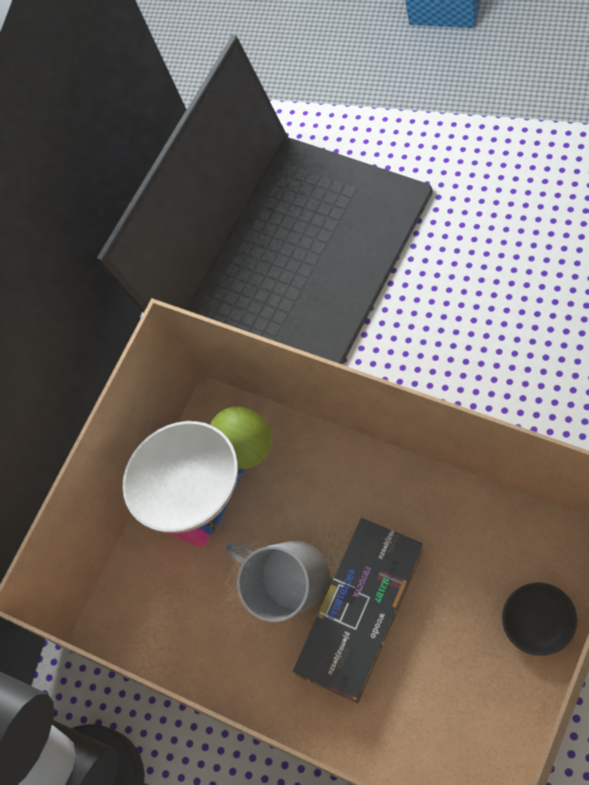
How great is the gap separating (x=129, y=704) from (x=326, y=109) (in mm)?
872

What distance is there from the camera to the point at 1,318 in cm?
140.1

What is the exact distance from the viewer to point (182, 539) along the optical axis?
150.6cm

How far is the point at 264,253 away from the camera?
5.413ft

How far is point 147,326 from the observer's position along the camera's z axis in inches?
55.85

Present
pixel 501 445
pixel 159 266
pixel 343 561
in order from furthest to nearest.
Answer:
1. pixel 159 266
2. pixel 343 561
3. pixel 501 445

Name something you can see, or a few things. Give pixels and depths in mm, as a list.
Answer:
- mug (280, 579): 1462 mm
- box (359, 610): 1403 mm

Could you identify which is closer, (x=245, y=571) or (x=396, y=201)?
(x=245, y=571)

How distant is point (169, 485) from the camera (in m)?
1.418

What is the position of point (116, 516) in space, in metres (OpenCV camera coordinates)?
(-0.224, 0.156, 1.512)

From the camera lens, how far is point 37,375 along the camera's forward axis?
1505 millimetres

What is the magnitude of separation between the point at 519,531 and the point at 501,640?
13.3cm

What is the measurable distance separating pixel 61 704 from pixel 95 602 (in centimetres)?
13.0

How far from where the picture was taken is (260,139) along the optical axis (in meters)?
1.657

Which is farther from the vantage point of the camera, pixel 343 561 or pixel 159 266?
pixel 159 266

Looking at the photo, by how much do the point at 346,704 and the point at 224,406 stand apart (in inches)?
16.51

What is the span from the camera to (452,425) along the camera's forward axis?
1344 millimetres

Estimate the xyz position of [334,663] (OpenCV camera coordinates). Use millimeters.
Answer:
(46, 313, 1385)
